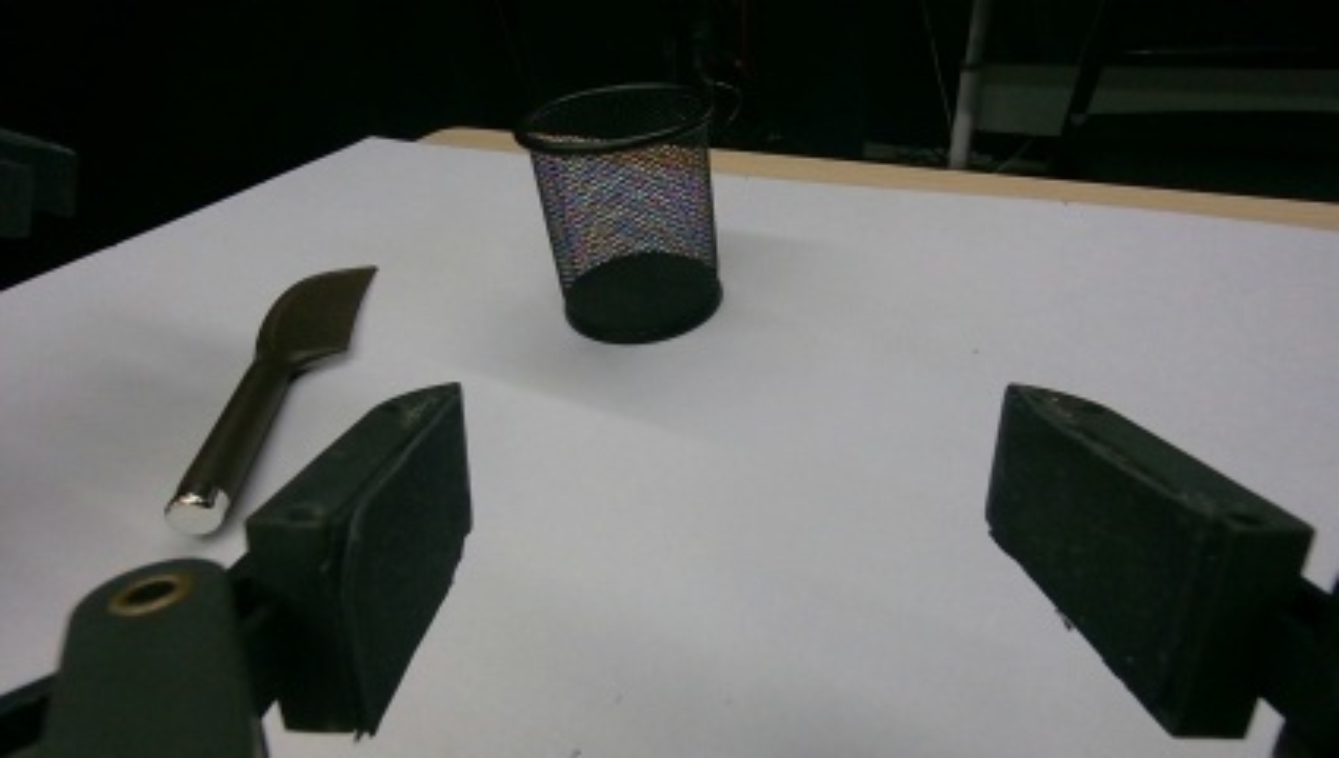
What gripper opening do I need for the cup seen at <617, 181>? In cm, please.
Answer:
7.5 centimeters
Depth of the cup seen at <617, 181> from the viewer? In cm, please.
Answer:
28.3 centimeters
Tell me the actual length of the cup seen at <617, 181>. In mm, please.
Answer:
124 millimeters
